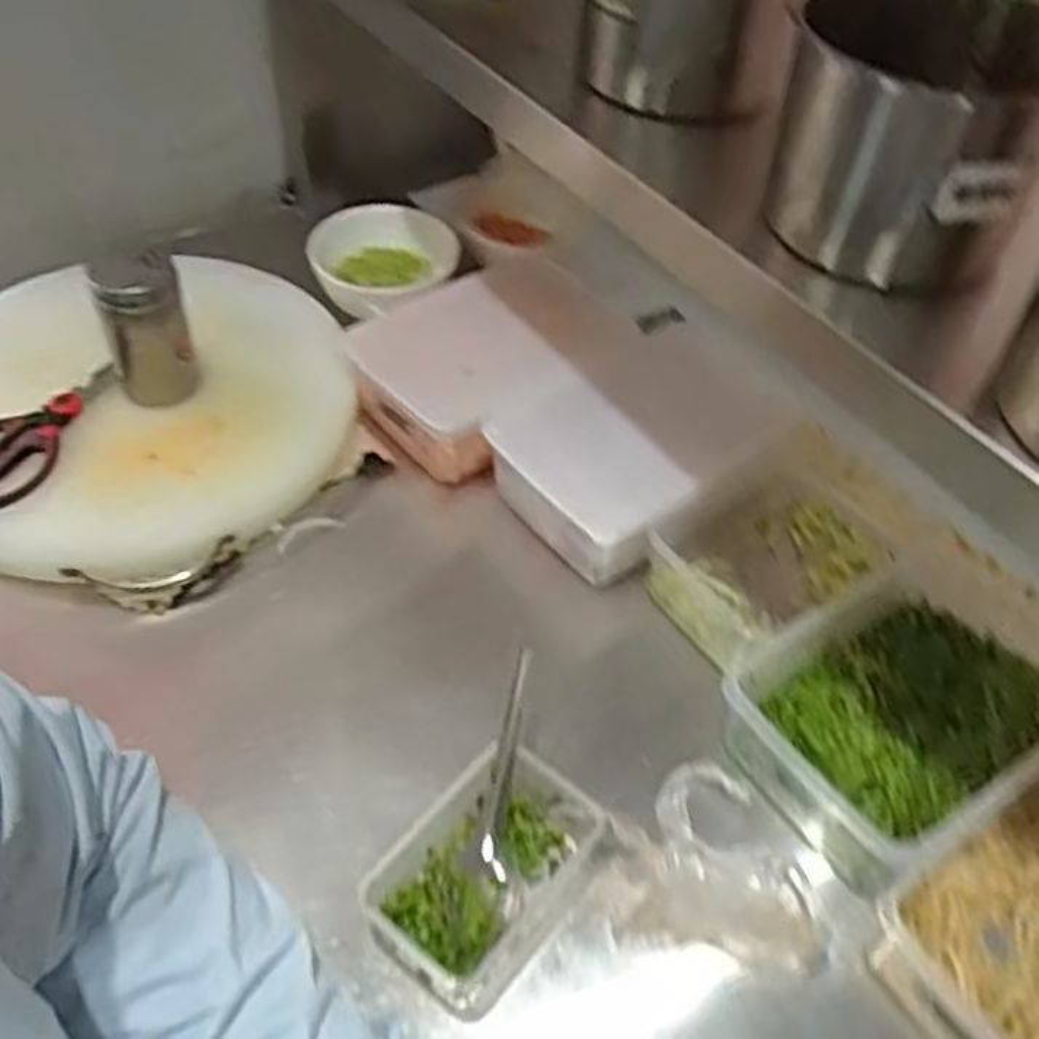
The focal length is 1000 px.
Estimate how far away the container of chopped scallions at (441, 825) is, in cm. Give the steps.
Opposite edges: (562, 776), (404, 974)
True size ≈ 15.0 cm
Size in the image = sqrt((562 - 404)^2 + (974 - 776)^2) = 253 px
Depth = focal length * true size / size in the image = 1000 * 15.0 / 253 = 59.3 cm
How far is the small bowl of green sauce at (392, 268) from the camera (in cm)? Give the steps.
Opposite edges: (318, 282), (443, 221)
True size ≈ 13.3 cm
Size in the image = sqrt((443 - 318)^2 + (282 - 221)^2) = 139 px
Depth = focal length * true size / size in the image = 1000 * 13.3 / 139 = 95.7 cm
